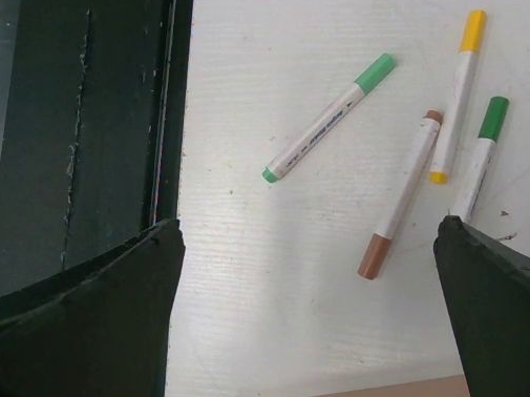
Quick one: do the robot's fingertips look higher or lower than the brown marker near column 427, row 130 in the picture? lower
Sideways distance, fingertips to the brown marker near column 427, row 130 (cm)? right 8.0
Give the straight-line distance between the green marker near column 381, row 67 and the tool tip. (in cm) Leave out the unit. 20.1
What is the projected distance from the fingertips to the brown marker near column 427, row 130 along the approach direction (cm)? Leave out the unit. 13.9
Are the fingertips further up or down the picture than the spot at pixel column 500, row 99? down
